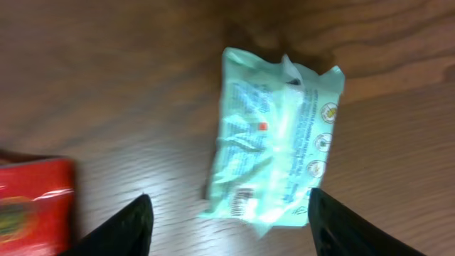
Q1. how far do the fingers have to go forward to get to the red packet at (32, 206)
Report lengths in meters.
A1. 0.045 meters

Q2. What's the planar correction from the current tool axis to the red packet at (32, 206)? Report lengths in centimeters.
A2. Left by 13.0 centimeters, down by 4.2 centimeters

